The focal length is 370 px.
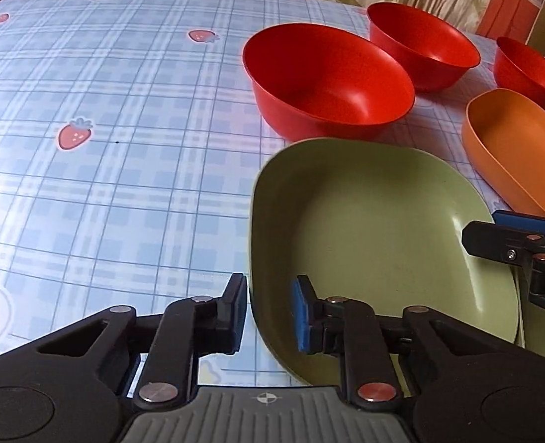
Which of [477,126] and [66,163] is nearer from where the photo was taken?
[66,163]

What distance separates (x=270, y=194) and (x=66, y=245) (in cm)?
12.5

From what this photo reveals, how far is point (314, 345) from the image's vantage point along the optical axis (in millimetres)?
103

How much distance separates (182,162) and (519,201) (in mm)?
248

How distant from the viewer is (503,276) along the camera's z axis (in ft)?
0.57

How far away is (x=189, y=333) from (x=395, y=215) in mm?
154

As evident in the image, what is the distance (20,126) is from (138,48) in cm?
13.0

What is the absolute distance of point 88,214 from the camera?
0.21 metres

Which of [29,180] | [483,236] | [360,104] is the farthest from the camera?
[360,104]

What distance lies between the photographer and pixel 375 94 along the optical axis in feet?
0.89

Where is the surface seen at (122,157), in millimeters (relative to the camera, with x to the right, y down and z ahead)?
(-102, -42, 238)

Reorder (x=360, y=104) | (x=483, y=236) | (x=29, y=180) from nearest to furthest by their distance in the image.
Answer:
(x=483, y=236) < (x=29, y=180) < (x=360, y=104)

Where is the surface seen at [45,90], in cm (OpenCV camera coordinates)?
(-19.1, -10.6, 26.0)

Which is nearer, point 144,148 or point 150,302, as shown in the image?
point 150,302

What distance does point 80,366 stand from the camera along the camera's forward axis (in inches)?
2.53

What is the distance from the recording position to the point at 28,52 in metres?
0.28

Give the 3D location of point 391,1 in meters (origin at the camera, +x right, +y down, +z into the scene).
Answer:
(0.183, -0.329, 0.480)

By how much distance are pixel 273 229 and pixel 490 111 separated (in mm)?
255

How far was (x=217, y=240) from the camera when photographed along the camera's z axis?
0.22 m

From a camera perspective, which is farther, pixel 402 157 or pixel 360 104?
pixel 360 104

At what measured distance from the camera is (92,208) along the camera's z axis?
0.22 meters

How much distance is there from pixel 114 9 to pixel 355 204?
33.4 cm

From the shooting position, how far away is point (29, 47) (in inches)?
11.30
